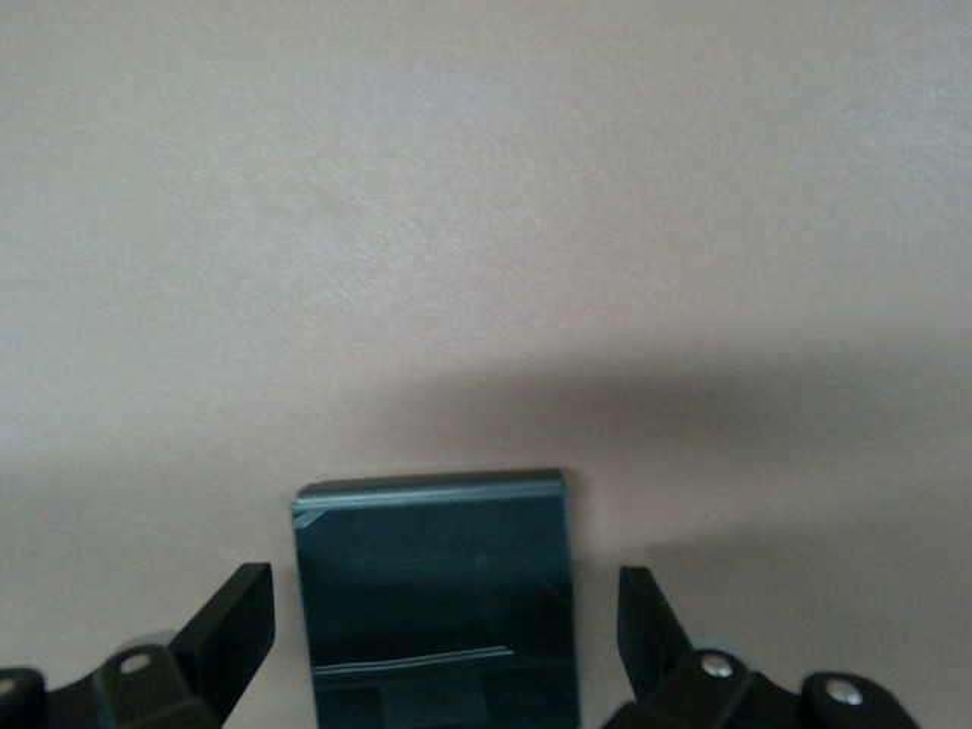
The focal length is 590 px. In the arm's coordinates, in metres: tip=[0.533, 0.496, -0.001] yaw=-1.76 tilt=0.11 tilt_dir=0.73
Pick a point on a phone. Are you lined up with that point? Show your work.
Phone: pixel (438, 600)
Going straight down, the gripper lands at: (451, 580)
Offset right in the picture ~ -0.002 m
Offset up in the picture ~ 0.000 m
Picture right, in the arm's axes = (cos(yaw), sin(yaw)) = (cos(-1.76), sin(-1.76)) = (-0.188, -0.982)
Picture up, in the arm's axes = (-sin(yaw), cos(yaw)) = (0.982, -0.188)
Move = offset right * picture right + offset up * picture up = -0.002 * (-0.188, -0.982) + 0.000 * (0.982, -0.188) = (0.000, 0.002) m
Goal = tip + move = (0.533, 0.496) + (0.000, 0.002) = (0.533, 0.498) m
Length of the move = sqrt(0.000**2 + 0.002**2) = 0.002 m
Lined up (within 0.02 m)? 0.002 < 0.02, so yes
